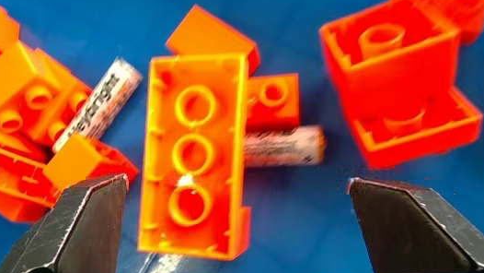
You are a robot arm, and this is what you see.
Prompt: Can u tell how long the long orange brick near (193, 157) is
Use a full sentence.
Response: In the real world, the longest dimension of the long orange brick near (193, 157) is about 65 mm.

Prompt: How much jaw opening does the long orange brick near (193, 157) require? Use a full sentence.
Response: Side to side, the width of the long orange brick near (193, 157) is about 33 mm.

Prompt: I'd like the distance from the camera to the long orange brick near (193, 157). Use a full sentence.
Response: The depth of the long orange brick near (193, 157) is 122 mm.

